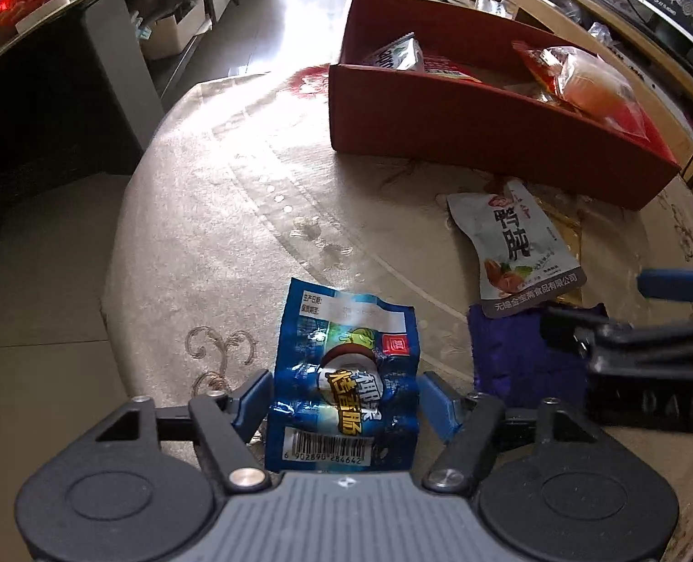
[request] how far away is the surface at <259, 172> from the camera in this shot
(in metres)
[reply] The camera is 0.198 m from the surface at <259, 172>.
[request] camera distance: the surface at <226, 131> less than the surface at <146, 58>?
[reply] Yes
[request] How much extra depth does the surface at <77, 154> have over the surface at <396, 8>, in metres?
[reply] Just about 0.121 m.
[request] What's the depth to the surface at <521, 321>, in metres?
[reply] Roughly 0.153 m.
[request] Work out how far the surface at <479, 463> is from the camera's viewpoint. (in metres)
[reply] The surface at <479, 463> sits about 0.064 m away.
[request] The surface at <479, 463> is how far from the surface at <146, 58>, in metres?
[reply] Just about 0.807 m.
